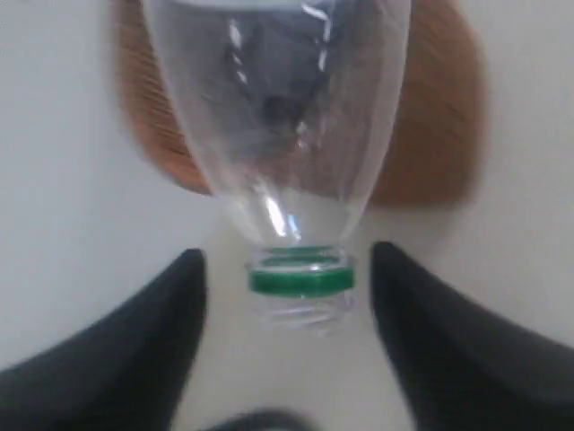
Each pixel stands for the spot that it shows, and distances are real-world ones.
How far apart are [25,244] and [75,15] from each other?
177 mm

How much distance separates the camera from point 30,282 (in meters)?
0.355

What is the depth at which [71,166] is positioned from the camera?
33.1 cm

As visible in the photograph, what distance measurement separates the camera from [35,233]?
34.6cm

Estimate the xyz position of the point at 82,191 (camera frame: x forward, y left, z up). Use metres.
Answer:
(0.335, 0.153, 0.003)

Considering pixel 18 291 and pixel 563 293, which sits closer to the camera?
pixel 563 293

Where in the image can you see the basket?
(430,135)

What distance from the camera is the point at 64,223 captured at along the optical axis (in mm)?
342

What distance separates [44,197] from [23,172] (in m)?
0.023

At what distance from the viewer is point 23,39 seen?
315 millimetres

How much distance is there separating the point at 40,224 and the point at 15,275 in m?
0.051

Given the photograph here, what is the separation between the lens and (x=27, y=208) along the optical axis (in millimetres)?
342

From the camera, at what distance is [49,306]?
35.8 centimetres

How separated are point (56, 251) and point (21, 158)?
0.075 meters

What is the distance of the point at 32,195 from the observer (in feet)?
1.111

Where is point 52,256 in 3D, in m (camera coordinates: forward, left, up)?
(0.349, 0.182, -0.047)

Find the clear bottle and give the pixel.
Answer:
[279,135]
